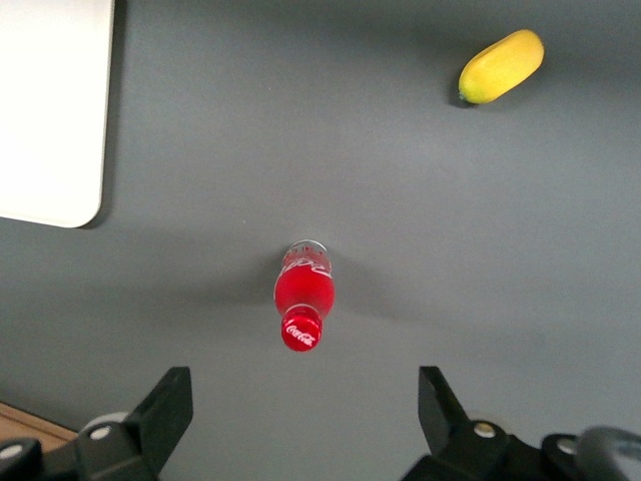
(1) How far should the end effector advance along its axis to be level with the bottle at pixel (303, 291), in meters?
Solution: Around 0.142 meters to go.
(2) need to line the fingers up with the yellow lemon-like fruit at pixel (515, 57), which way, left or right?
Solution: Right for the yellow lemon-like fruit at pixel (515, 57).
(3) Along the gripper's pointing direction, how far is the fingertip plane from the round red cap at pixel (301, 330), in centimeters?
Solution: 9.7 centimeters forward.
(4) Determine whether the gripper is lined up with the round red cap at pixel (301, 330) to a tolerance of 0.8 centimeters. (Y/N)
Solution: N.
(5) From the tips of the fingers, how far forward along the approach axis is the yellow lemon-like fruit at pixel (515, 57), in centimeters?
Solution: Estimated 23.1 centimeters.
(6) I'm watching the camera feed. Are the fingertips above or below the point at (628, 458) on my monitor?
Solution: The fingertips appear above the point at (628, 458) in the image.
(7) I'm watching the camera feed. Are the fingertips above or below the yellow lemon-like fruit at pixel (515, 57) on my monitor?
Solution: The fingertips appear below the yellow lemon-like fruit at pixel (515, 57) in the image.
